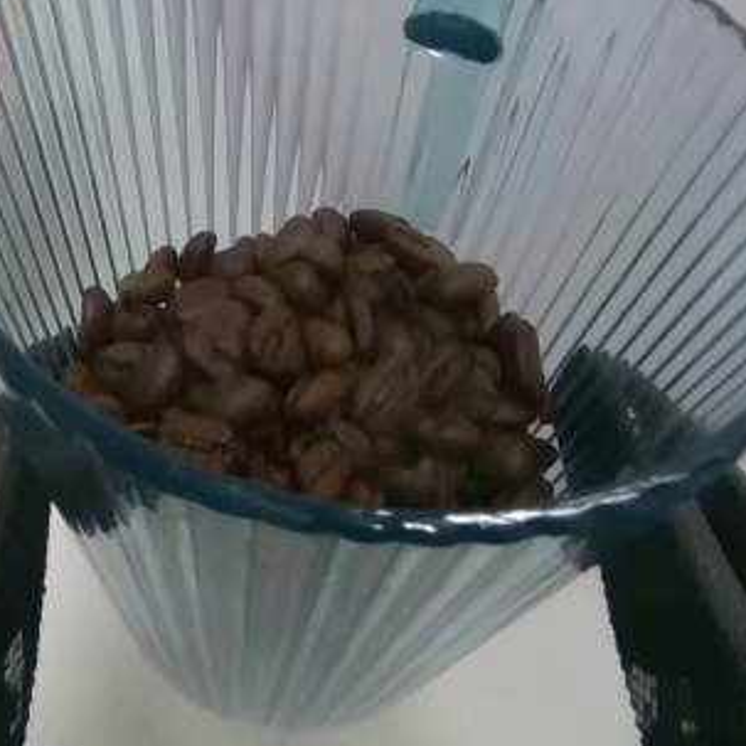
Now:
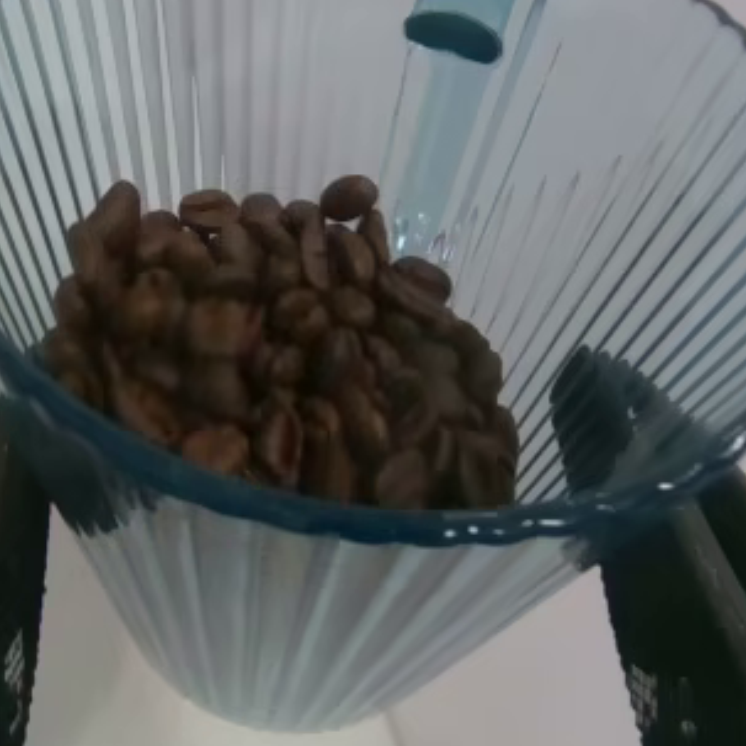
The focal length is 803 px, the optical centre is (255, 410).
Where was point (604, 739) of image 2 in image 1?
out of view
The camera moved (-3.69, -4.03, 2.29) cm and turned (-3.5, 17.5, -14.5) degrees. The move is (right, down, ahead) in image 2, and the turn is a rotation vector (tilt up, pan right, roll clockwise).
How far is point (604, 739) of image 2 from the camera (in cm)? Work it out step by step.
In image 1: out of view, so can't triangulate
Depth by eye ≈ 48.6 cm
